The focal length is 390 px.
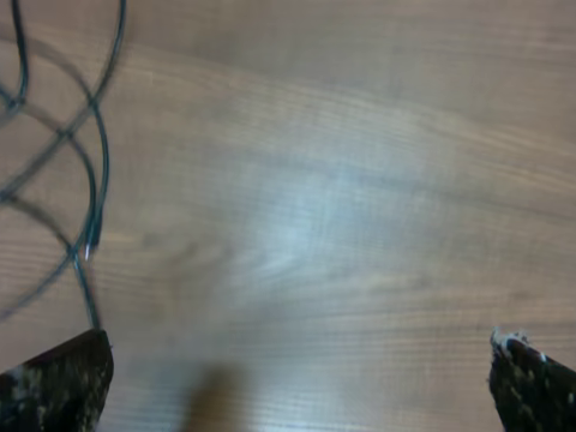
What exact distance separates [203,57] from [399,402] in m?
0.364

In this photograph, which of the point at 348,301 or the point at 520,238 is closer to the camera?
the point at 348,301

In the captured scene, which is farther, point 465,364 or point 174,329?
point 465,364

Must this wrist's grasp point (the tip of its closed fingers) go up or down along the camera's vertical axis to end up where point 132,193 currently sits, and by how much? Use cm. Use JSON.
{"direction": "up", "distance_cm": 5.3}

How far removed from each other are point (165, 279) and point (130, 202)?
0.073 m

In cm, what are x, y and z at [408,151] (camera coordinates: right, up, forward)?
(11.7, 6.2, 37.4)

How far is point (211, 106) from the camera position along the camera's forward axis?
14.04 inches

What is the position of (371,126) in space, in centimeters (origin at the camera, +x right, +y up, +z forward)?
(8.0, 8.6, 37.2)

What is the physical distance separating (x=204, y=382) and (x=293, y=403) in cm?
8.0

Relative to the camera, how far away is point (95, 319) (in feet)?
1.083

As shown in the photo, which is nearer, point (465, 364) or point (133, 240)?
point (133, 240)

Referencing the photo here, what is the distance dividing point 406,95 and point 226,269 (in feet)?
0.788

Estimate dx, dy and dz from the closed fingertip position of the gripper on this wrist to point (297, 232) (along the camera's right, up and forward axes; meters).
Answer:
(0.005, 0.019, 0.260)

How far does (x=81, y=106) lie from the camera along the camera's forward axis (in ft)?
1.129

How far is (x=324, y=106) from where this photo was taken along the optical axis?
14.51 inches

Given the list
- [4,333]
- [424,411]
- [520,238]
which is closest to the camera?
[4,333]

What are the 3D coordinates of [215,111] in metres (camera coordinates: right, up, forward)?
(-0.065, 0.095, 0.357)

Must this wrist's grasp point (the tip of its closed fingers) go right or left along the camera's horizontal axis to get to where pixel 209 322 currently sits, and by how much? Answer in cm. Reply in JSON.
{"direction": "left", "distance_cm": 7.1}

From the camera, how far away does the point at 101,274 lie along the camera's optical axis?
33.4 cm

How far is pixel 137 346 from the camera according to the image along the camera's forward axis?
332mm

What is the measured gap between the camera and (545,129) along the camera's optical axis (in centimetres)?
39.3

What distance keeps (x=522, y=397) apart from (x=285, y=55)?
0.350 metres

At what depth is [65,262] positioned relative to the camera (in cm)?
33.1

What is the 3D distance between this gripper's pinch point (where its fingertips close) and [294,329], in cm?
26.1

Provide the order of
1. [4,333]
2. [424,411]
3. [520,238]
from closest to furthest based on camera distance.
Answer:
[4,333]
[424,411]
[520,238]

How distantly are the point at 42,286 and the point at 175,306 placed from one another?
0.108 m

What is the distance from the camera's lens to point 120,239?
338mm
